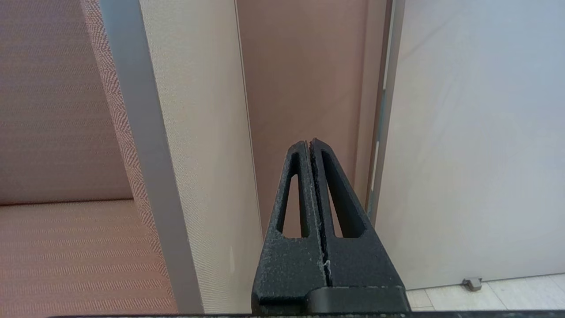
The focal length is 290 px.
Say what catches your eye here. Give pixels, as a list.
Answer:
- pale panel [193, 155]

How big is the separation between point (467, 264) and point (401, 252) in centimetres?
21.5

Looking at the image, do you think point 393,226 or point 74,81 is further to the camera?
point 393,226

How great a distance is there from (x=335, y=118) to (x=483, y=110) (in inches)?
11.84

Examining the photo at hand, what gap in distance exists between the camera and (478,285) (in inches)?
32.53

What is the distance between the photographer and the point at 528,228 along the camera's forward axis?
758mm

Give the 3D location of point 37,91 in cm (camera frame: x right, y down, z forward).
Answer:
(-39.6, -11.6, 46.2)

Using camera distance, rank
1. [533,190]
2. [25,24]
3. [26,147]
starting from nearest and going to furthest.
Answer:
[25,24]
[26,147]
[533,190]

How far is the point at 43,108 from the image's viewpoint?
0.479m

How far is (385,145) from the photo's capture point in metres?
0.622

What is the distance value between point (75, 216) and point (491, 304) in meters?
1.066

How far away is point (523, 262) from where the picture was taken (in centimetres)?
82.4

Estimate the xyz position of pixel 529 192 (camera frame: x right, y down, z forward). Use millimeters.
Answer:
(604, 71, 698)

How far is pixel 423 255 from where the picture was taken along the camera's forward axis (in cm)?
79.2

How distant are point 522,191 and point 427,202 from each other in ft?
0.766

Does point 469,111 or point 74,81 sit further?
point 469,111

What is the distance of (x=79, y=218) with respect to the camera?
1.755 ft

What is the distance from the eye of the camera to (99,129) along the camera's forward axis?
509 mm
